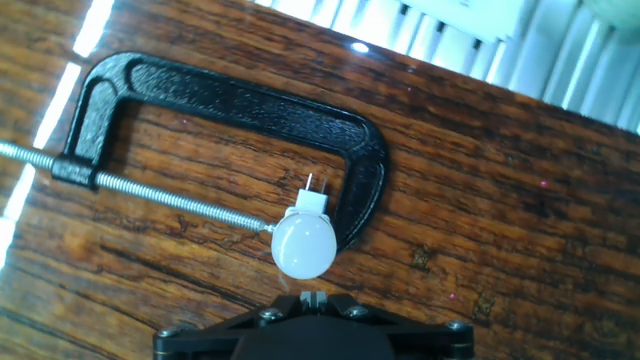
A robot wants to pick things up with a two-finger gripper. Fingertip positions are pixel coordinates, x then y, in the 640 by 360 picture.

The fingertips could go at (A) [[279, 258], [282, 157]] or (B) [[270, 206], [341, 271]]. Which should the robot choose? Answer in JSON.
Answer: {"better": "B", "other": "finger_hits_object"}

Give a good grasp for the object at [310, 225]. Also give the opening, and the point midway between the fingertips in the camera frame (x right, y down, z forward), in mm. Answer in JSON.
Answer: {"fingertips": [[262, 237], [347, 243]], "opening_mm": 69, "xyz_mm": [-15, 52, 360]}

